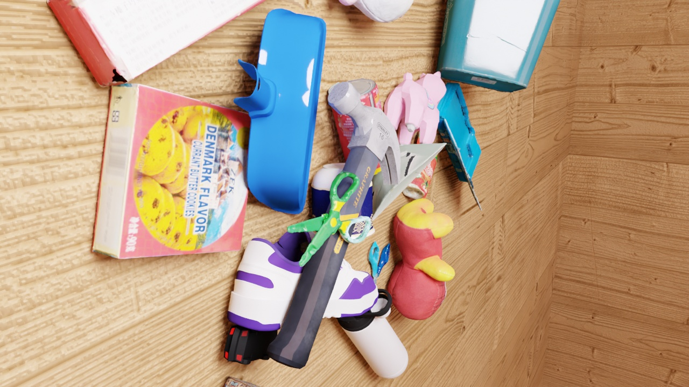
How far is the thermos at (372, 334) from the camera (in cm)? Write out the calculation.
Edge pixels: (355, 316), (397, 377)
Actual span across the line of sight ≈ 12.1 cm
Apparent span = √((397 - 355)² + (377 - 316)²) = 74 px
Focal length ≈ 490 px
Depth = focal length · actual span / apparent span = 490 · 12.1 / 74 = 80.1 cm
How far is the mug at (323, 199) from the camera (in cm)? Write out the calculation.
Edge pixels: (324, 165), (371, 235)
Actual span across the line of sight ≈ 11.5 cm
Apparent span = √((371 - 324)² + (235 - 165)²) = 84 px
Depth = focal length · actual span / apparent span = 490 · 11.5 / 84 = 67.1 cm
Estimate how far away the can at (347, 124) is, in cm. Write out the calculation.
Edge pixels: (371, 79), (345, 159)
Actual span across the line of sight ≈ 11.6 cm
Apparent span = √((371 - 345)² + (159 - 79)²) = 84 px
Depth = focal length · actual span / apparent span = 490 · 11.6 / 84 = 67.7 cm
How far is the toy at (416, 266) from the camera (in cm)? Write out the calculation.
Edge pixels: (426, 198), (416, 320)
Actual span across the line of sight ≈ 21.6 cm
Apparent span = √((426 - 416)² + (320 - 198)²) = 122 px
Depth = focal length · actual span / apparent span = 490 · 21.6 / 122 = 86.8 cm
